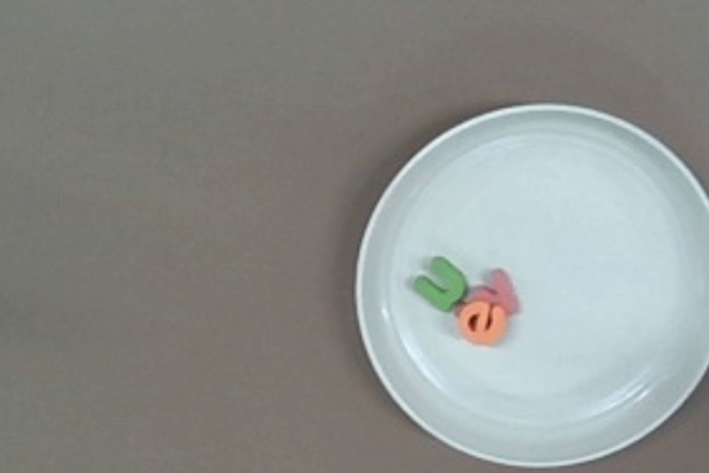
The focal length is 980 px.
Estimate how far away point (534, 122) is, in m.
0.50
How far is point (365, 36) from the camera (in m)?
0.50
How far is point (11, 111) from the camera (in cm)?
51.2
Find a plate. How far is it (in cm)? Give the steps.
Pixel: (569, 200)
Edges: (543, 106), (543, 466)
Apparent size = 466 - 106 = 360 px
Physical size: about 19.8 cm
Depth = focal length * physical size / apparent size = 980 * 19.8 / 360 = 53.9 cm
